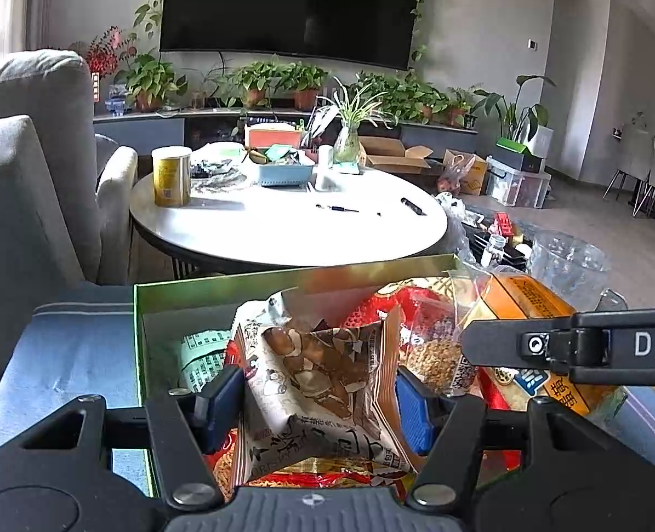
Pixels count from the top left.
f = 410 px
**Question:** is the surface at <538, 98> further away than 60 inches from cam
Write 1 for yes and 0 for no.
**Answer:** 1

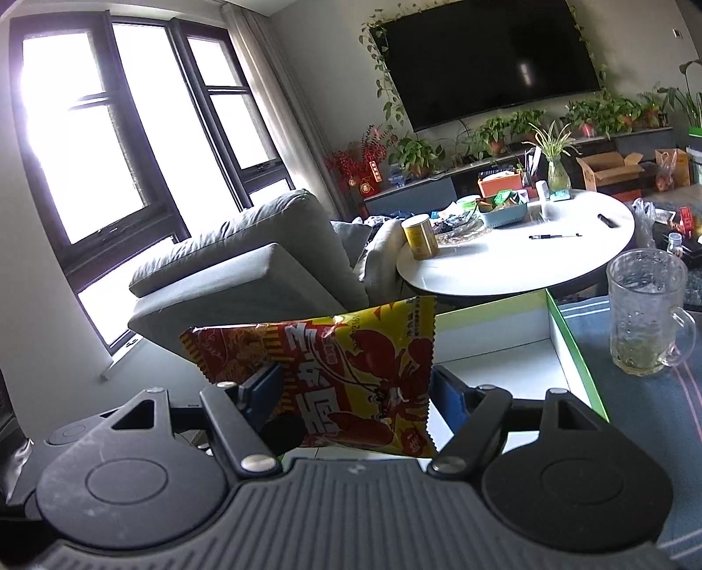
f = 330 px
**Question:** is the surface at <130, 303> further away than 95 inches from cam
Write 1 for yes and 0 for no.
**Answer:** 0

